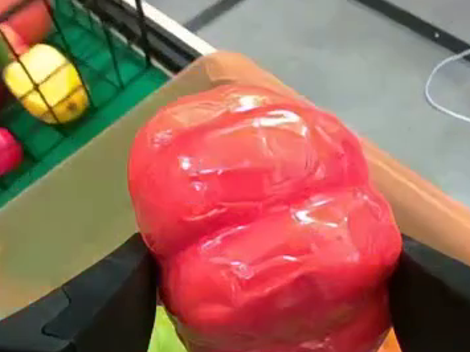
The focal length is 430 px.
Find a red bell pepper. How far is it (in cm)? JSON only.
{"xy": [261, 252], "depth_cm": 8.2}
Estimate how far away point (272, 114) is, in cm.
9.0
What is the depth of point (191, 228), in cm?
8.5
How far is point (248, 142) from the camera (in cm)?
8.6
